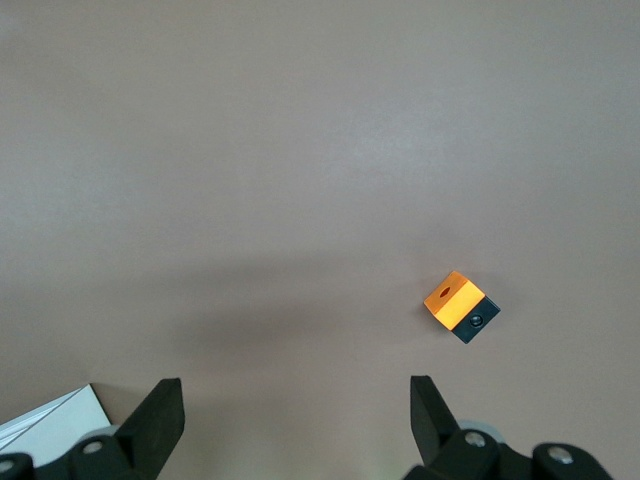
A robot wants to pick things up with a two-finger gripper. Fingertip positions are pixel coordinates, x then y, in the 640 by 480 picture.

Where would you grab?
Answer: [[439, 324], [485, 289]]

